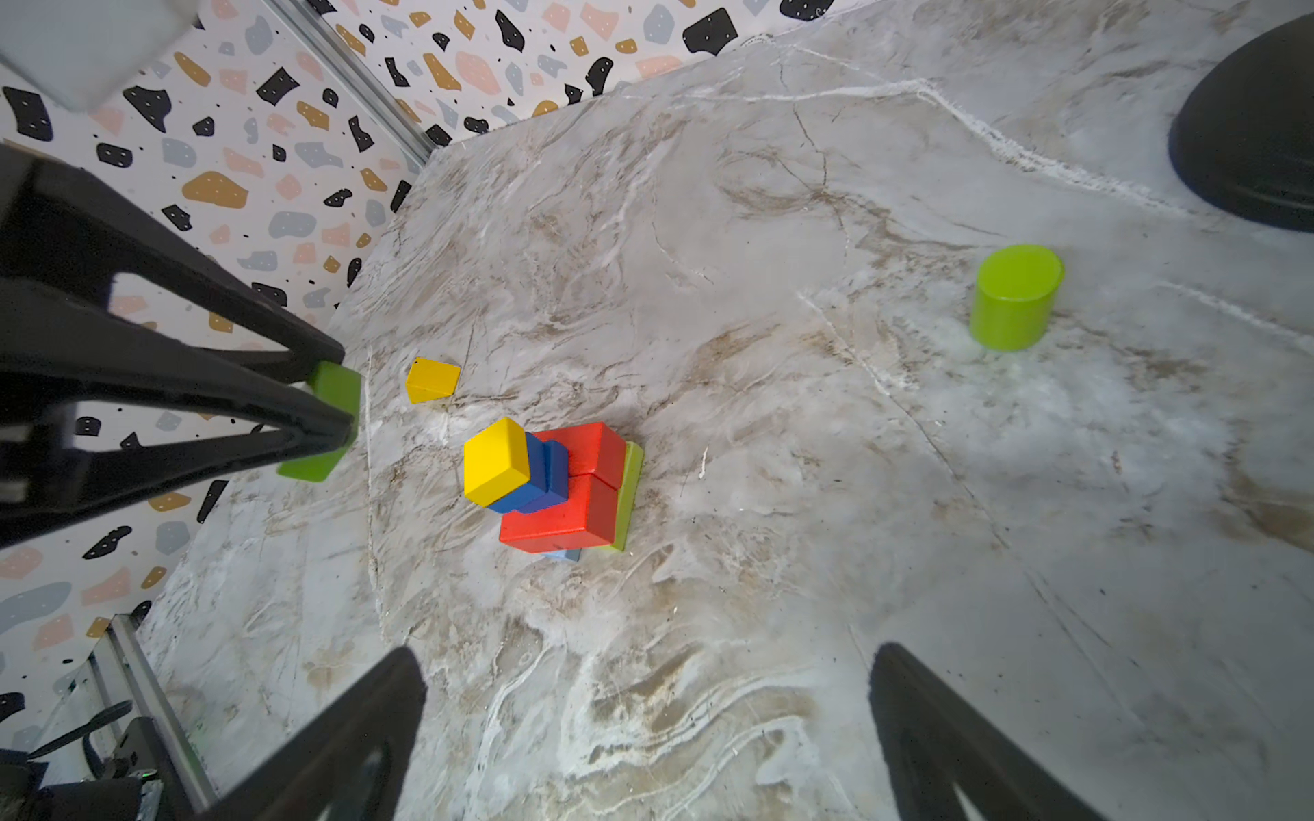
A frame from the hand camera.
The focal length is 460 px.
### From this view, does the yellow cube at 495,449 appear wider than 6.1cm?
no

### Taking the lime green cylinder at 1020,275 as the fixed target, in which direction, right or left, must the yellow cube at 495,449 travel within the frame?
right

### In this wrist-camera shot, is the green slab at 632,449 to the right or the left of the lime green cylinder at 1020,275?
left

